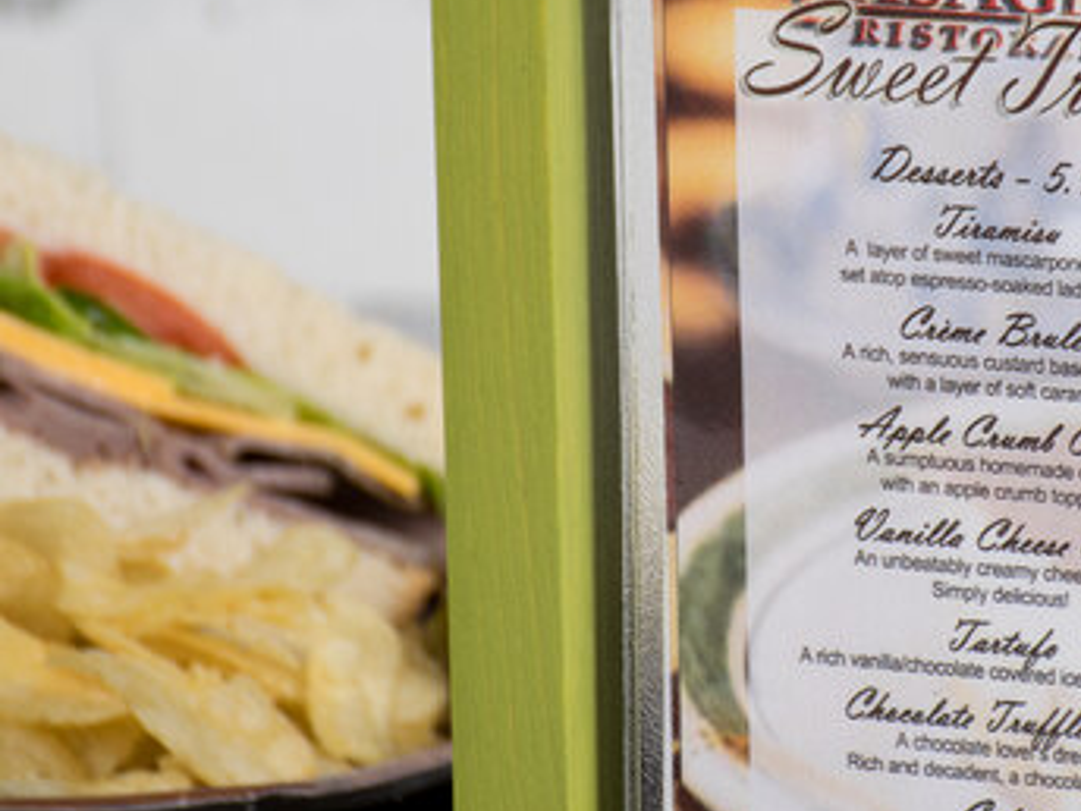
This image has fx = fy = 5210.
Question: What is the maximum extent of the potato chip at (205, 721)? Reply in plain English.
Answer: 0.053 m or so.

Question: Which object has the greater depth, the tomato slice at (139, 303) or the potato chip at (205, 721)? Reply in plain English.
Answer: That's the tomato slice.

